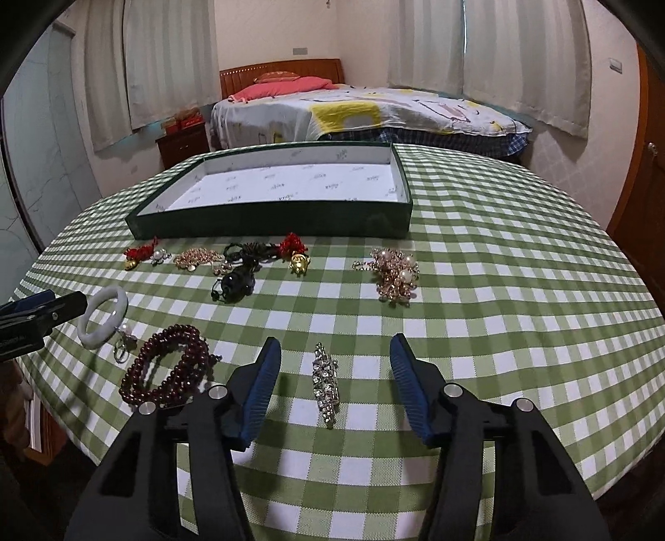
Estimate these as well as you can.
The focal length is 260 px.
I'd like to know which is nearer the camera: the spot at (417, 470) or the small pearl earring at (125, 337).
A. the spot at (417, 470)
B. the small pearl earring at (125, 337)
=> A
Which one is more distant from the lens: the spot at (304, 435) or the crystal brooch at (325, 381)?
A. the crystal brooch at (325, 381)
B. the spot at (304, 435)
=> A
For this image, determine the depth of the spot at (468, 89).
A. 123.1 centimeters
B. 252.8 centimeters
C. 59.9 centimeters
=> A
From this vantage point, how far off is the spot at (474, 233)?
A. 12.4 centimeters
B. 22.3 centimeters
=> B
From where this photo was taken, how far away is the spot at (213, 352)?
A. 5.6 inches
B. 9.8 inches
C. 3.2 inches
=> A
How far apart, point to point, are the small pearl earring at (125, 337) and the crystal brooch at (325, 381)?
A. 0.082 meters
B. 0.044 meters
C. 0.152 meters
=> C
